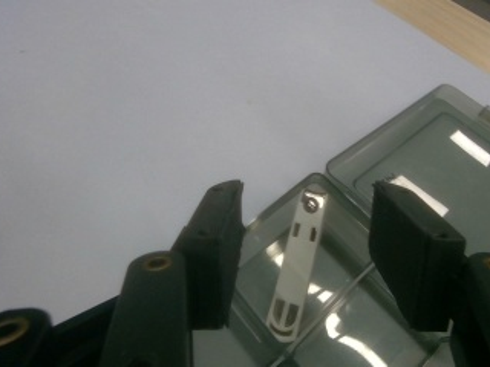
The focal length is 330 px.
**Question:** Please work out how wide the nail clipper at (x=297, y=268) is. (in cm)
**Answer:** Roughly 1.4 centimeters.

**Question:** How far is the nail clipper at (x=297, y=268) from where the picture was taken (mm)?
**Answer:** Roughly 156 millimeters.

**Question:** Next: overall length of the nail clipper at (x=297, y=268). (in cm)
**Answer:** Roughly 7.2 centimeters.

